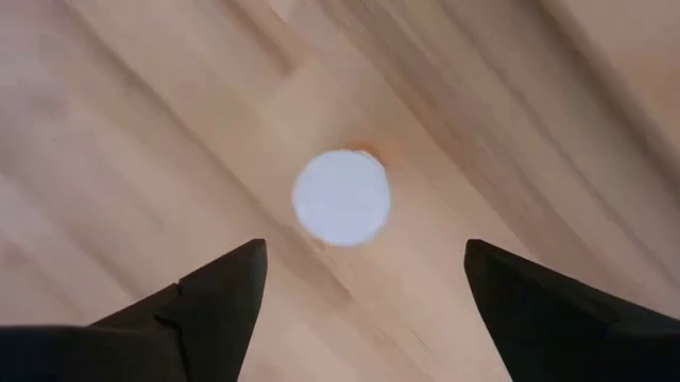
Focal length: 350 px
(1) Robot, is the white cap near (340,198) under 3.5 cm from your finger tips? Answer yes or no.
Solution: no
